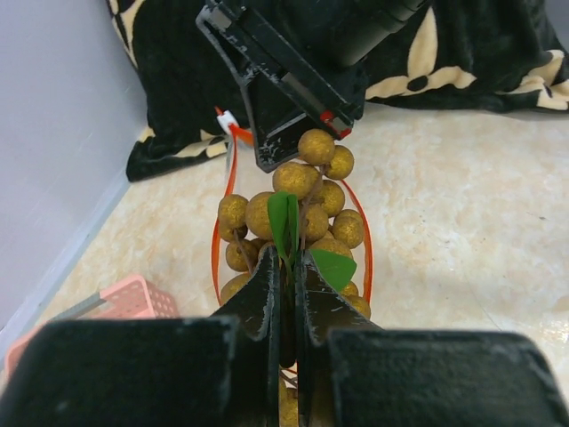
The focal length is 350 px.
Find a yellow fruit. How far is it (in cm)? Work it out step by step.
Location: (316, 147)
Endpoints: (298, 147), (334, 147)
Span in pixels = 334 − 298 = 36 px
True span ≈ 2.1 cm
Distance = focal length × true span / span in pixels = 350 × 2.1 / 36 = 20.4 cm
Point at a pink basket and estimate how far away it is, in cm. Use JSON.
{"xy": [133, 298], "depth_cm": 47.5}
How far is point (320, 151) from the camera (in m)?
0.193
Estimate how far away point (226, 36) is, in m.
0.172
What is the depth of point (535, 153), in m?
0.468
